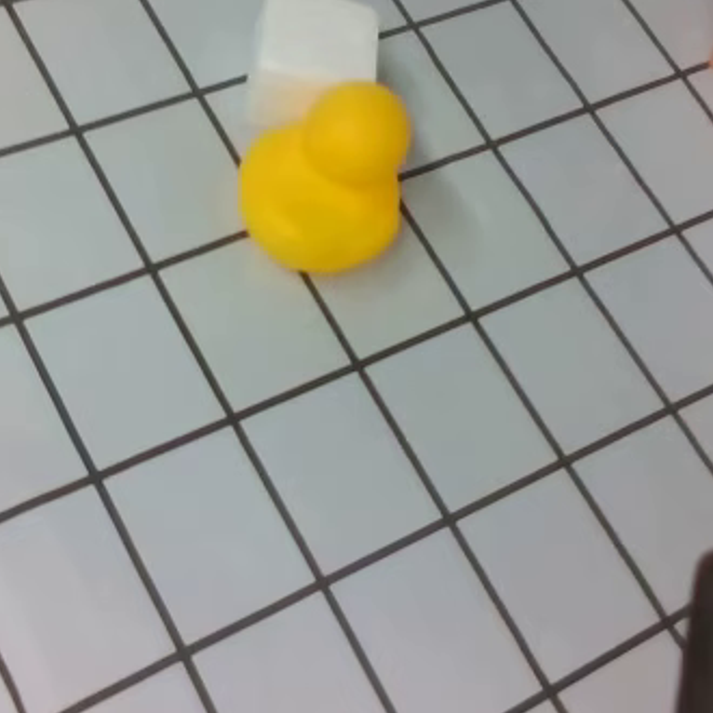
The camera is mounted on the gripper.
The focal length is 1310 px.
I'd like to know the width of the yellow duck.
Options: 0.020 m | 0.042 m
0.042 m
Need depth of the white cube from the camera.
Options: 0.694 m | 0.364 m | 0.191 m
0.364 m
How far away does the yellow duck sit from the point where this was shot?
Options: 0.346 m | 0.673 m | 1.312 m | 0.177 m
0.346 m
